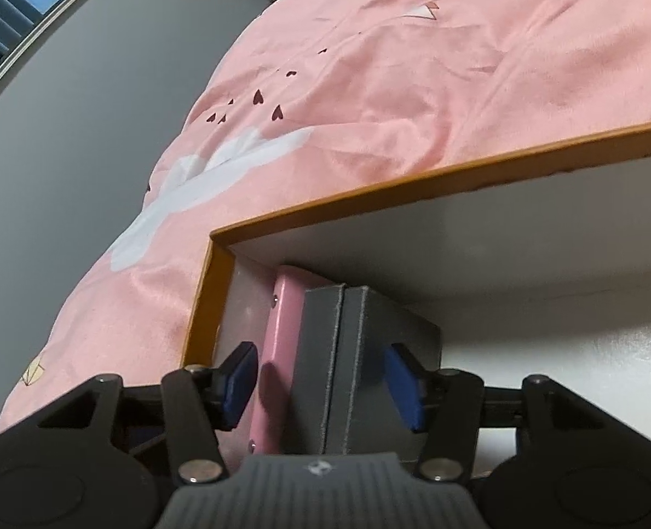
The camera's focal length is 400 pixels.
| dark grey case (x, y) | x=356, y=367 |
